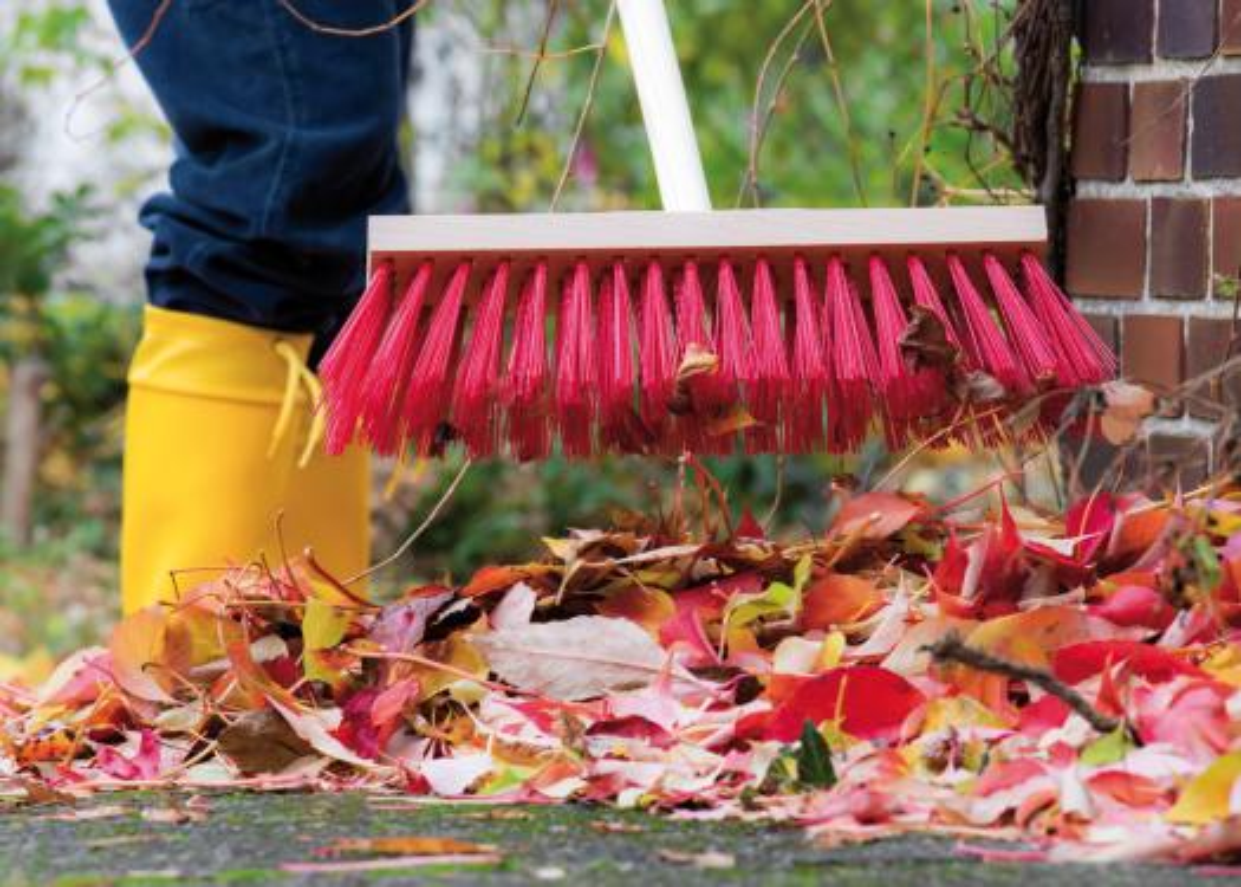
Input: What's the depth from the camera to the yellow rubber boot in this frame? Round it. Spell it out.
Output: seven feet
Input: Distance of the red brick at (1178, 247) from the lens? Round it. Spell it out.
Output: six feet
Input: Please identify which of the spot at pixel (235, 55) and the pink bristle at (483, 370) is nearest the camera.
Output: the pink bristle at (483, 370)
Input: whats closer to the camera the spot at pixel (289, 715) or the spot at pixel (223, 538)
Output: the spot at pixel (289, 715)
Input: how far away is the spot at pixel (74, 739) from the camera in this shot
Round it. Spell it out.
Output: five feet
